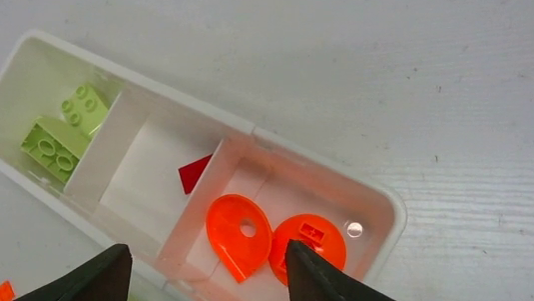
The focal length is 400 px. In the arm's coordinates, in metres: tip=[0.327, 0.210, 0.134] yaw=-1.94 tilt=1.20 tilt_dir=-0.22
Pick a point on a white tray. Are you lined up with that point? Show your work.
White tray: at (123, 196)
Where the gripper would land if lowered straight down: (274, 277)
Gap right in the picture ≈ -0.110 m
Gap up in the picture ≈ 0.063 m
Picture right, in the arm's axes = (cos(yaw), sin(yaw)) = (cos(-1.94), sin(-1.94)) = (-0.361, -0.933)
Picture up, in the arm's axes = (-sin(yaw), cos(yaw)) = (0.933, -0.361)
Move = gap right × picture right + gap up × picture up = -0.110 × (-0.361, -0.933) + 0.063 × (0.933, -0.361) = (0.098, 0.080) m
New position = tip + move = (0.327, 0.210) + (0.098, 0.080) = (0.425, 0.290) m
Distance to move = √(0.098² + 0.080²) = 0.127 m
Lined up (within 0.02 m)? 0.127 ≥ 0.02, so no
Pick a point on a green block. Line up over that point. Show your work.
Green block: at (56, 146)
Where the gripper would land if lowered straight down: (274, 277)
Gap right in the picture ≈ -0.142 m
Gap up in the picture ≈ 0.093 m
Picture right, in the arm's axes = (cos(yaw), sin(yaw)) = (cos(-1.94), sin(-1.94)) = (-0.361, -0.933)
Picture up, in the arm's axes = (-sin(yaw), cos(yaw)) = (0.933, -0.361)
Move = gap right × picture right + gap up × picture up = -0.142 × (-0.361, -0.933) + 0.093 × (0.933, -0.361) = (0.138, 0.099) m
New position = tip + move = (0.327, 0.210) + (0.138, 0.099) = (0.465, 0.309) m
Distance to move = √(0.138² + 0.099²) = 0.170 m
Already lined up (within 0.02 m)? 0.170 ≥ 0.02, so no
